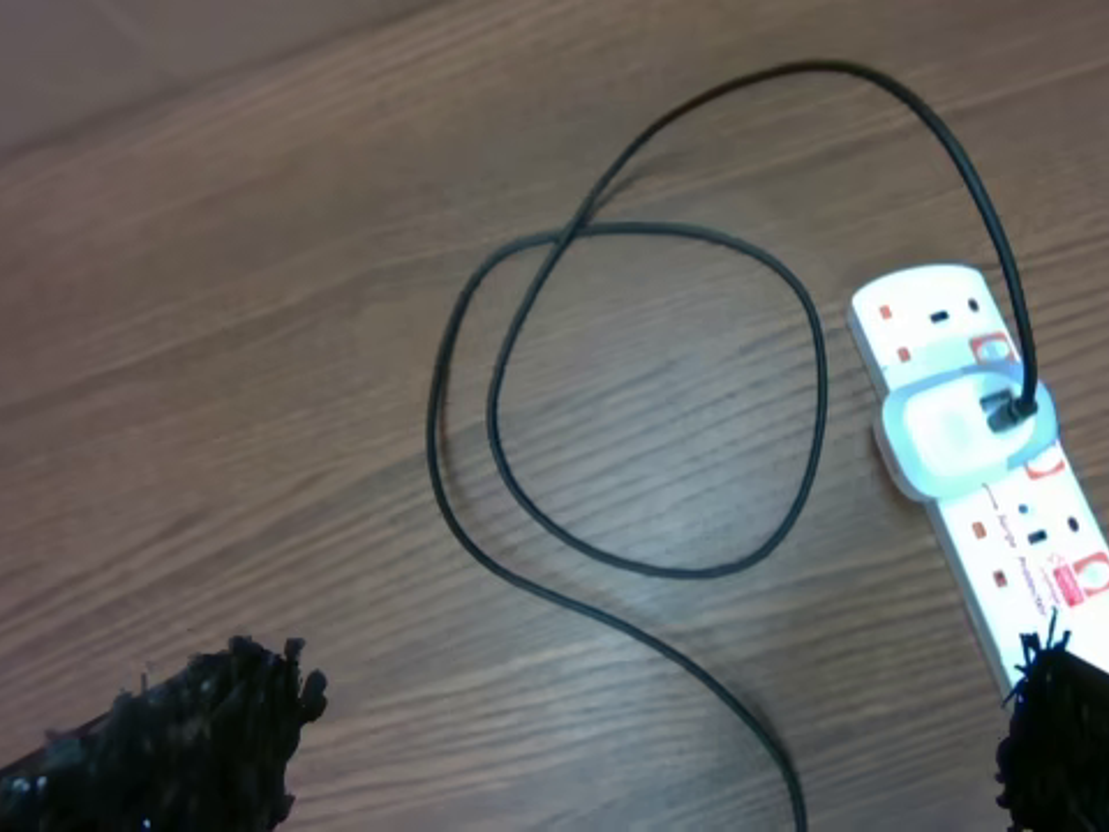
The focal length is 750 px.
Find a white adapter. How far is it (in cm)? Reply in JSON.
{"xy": [1033, 567], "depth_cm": 32.5}
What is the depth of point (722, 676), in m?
0.353
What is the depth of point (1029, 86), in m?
0.399
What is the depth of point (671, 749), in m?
0.349
